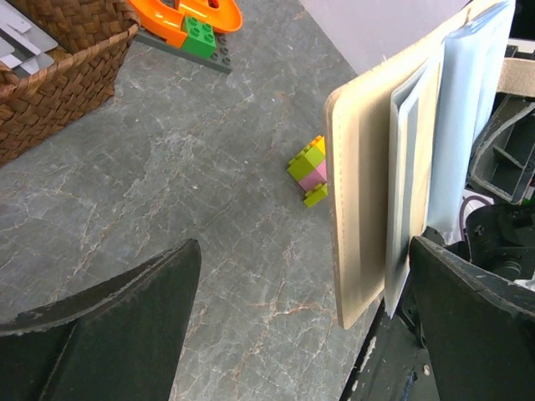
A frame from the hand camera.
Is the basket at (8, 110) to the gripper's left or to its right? left
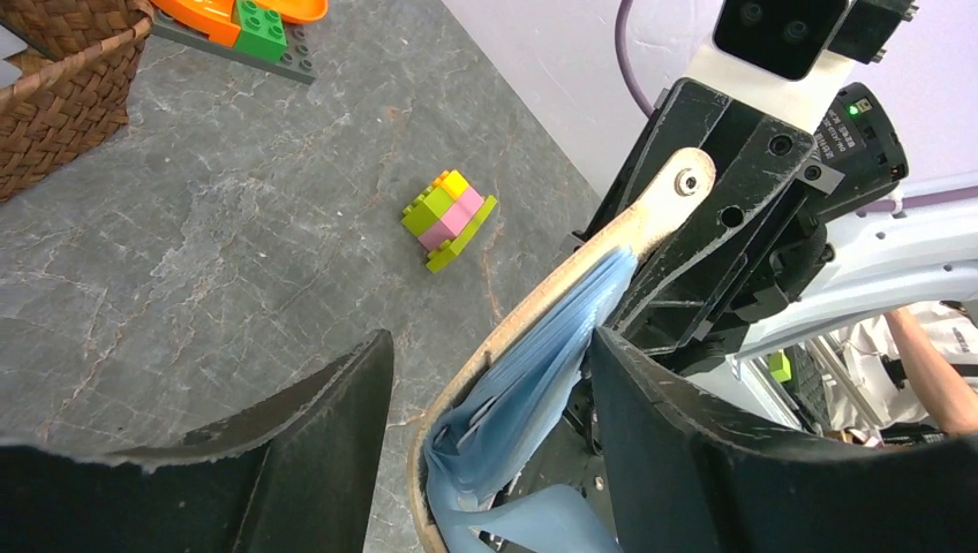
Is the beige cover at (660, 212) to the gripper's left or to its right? right
